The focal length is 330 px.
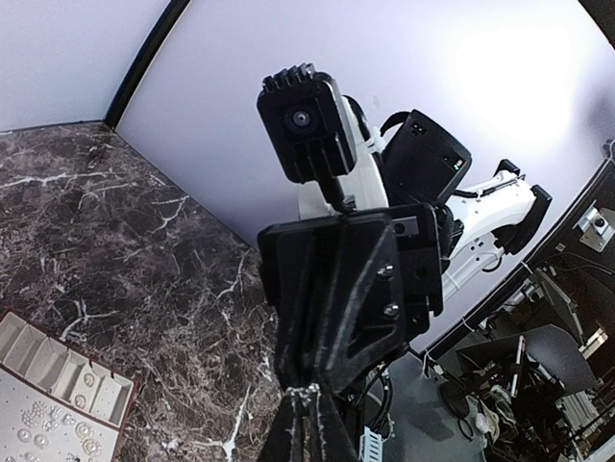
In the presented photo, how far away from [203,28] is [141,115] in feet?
0.865

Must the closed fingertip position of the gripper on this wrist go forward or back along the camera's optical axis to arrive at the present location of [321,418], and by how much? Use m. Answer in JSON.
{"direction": "back", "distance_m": 0.017}

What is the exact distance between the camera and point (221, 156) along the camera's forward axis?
2.357ft

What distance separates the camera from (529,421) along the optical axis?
251.9cm

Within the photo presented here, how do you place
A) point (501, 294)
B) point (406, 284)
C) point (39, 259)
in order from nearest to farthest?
point (406, 284) → point (39, 259) → point (501, 294)

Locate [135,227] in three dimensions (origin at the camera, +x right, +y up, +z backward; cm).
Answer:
(-26.5, 0.8, -48.8)

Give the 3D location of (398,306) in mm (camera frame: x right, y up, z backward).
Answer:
(48, -36, -152)

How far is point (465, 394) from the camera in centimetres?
72.6

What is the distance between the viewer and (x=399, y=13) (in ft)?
1.806

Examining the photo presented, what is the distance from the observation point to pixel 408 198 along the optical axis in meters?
0.222

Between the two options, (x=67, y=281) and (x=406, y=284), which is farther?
(x=67, y=281)

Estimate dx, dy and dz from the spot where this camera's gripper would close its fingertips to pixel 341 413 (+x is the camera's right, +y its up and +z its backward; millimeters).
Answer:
(63, -229, -369)

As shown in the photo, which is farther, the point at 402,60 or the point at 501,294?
the point at 501,294

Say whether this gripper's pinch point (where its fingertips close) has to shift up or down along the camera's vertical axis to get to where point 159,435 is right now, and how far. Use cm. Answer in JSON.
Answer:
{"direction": "down", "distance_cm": 15.2}

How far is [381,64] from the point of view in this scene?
594 millimetres

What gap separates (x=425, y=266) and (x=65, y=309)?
365 millimetres

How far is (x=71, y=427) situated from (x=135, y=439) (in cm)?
7.1

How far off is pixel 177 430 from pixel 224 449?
0.057m

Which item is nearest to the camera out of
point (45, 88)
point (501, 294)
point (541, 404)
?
point (45, 88)

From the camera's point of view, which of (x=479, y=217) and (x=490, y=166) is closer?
(x=479, y=217)

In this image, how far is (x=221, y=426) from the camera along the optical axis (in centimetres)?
32.6

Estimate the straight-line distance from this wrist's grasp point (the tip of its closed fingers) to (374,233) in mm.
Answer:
81

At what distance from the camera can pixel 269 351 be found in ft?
1.576

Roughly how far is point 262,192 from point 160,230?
264 mm

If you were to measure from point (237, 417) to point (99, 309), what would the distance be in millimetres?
210

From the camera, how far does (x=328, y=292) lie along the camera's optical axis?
0.413 feet

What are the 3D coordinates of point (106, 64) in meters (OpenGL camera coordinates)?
(-0.425, 0.367, -0.575)
